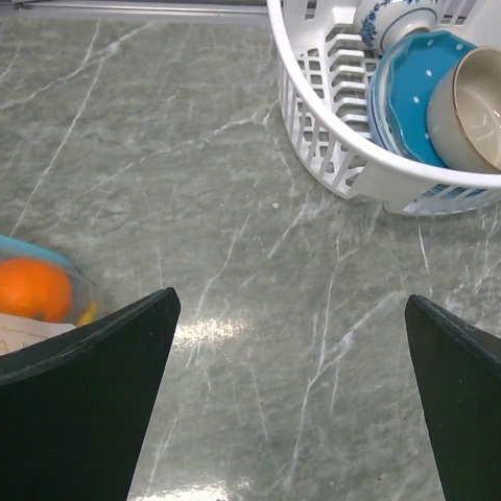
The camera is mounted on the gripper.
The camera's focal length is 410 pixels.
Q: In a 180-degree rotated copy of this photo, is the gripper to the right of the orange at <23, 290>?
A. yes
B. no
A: B
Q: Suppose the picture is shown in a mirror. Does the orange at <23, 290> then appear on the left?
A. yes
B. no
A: B
